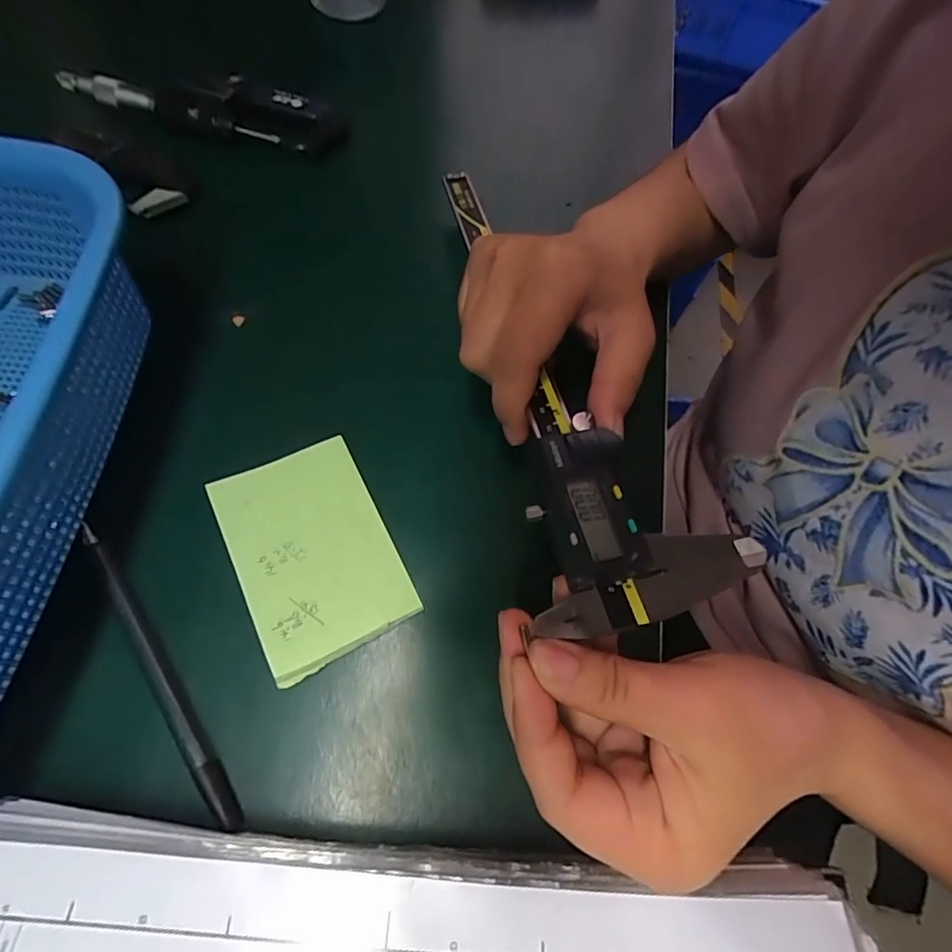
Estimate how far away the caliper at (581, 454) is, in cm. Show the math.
Opposite edges: (445, 175), (758, 569)
Actual size ≈ 23.4 cm
Size in the image = √((758 − 445)² + (569 − 175)²) = 503 px
Focal length ≈ 510 px
Depth = focal length × actual size / size in the image = 510 × 23.4 / 503 = 23.7 cm
